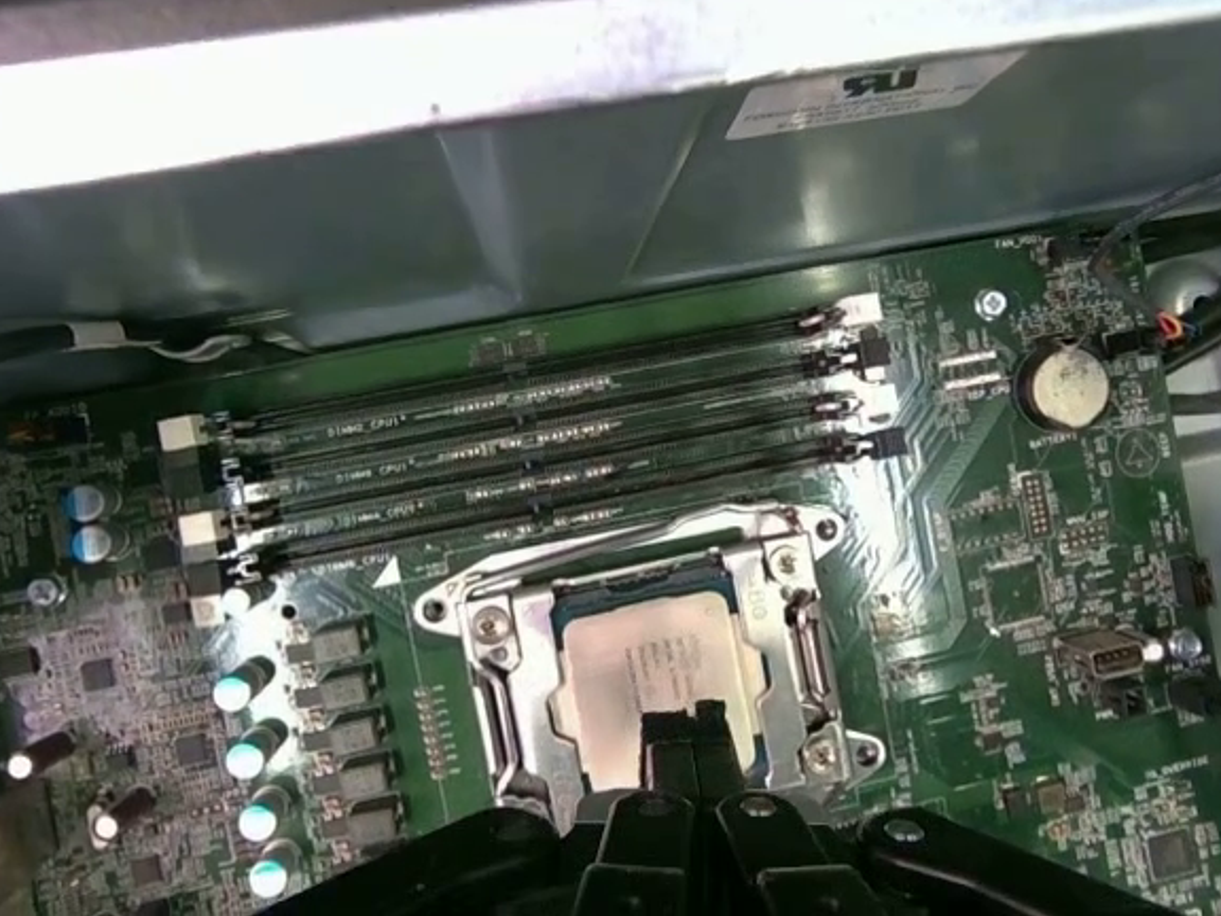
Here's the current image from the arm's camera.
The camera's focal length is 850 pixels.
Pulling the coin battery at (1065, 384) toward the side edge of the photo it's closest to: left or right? right
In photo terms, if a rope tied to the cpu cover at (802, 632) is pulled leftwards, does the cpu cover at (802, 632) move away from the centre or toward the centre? toward the centre
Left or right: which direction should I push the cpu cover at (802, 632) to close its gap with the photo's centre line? left
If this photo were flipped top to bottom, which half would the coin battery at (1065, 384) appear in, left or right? right
